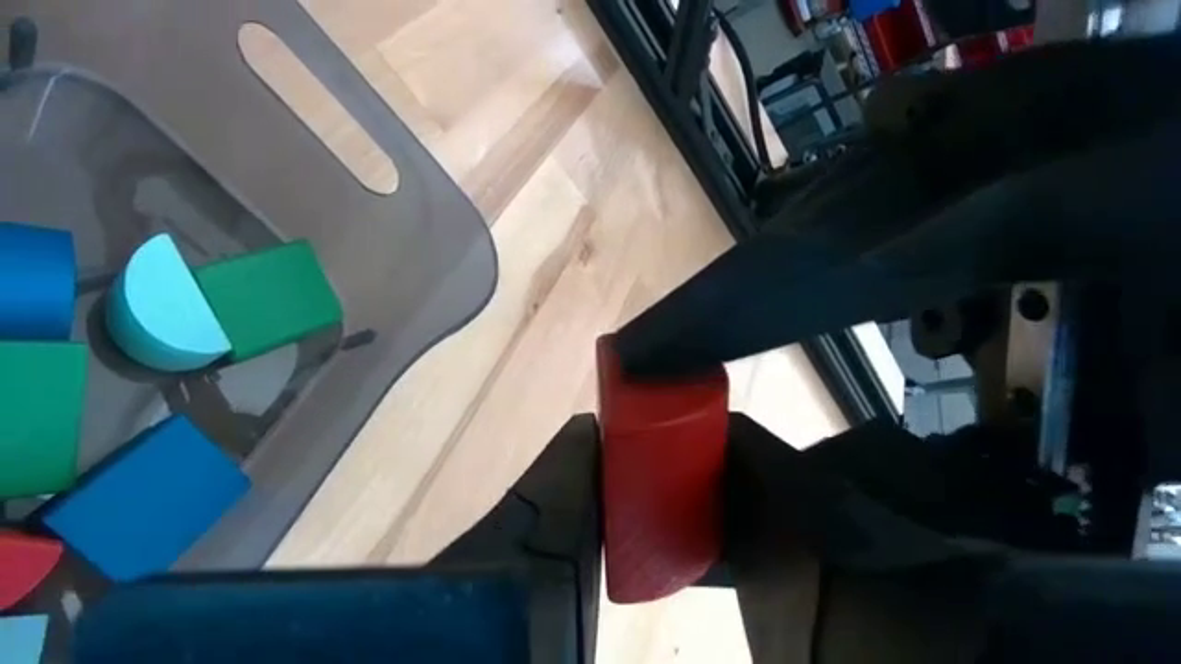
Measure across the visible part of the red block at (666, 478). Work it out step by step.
True size ≈ 3.3 cm
Edge pixels: (663, 380), (670, 594)
Size in pixels = √((670 − 663)² + (594 − 380)²) = 214 px
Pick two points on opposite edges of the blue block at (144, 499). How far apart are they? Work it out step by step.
True size ≈ 3.1 cm
Edge pixels: (105, 458), (189, 546)
Size in pixels = √((189 − 105)² + (546 − 458)²) = 122 px
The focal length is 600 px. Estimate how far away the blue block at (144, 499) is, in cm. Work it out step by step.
Depth = focal length × true size / size in pixels = 600 × 3.1 / 122 = 15.2 cm
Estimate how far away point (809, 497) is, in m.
0.071
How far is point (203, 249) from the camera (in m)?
0.197
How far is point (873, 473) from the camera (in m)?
0.118
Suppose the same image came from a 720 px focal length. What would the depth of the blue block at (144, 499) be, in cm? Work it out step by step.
Depth = focal length × true size / size in pixels = 720 × 3.1 / 122 = 18.3 cm
